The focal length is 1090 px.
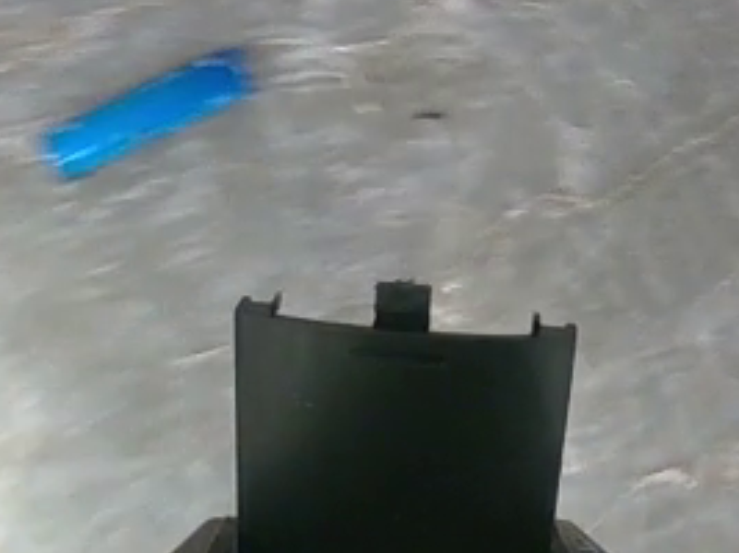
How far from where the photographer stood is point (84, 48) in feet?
0.735

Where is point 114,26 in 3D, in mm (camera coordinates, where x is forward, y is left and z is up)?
(224, 50, 49)

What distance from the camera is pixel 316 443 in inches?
4.75

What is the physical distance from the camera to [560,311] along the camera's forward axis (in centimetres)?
23.4

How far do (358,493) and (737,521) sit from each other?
15.0 cm

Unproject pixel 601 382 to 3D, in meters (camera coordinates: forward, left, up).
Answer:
(0.236, -0.051, -0.024)

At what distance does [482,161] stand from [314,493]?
122mm

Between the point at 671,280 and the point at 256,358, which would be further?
the point at 671,280

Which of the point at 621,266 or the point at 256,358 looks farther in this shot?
the point at 621,266

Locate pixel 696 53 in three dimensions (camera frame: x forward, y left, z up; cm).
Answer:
(23.2, -6.9, 4.6)

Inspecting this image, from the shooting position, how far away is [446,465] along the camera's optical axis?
0.120m

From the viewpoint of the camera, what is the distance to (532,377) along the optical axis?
11.7 cm

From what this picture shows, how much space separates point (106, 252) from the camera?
22.7 cm

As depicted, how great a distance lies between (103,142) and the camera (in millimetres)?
217

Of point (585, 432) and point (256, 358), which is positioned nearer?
point (256, 358)

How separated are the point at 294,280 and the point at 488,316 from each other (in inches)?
1.65

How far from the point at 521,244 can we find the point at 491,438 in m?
0.118

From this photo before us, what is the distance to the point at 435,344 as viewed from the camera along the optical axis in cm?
11.7

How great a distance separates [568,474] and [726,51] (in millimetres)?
96

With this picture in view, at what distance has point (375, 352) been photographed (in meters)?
0.117

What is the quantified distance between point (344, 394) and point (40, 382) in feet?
0.421
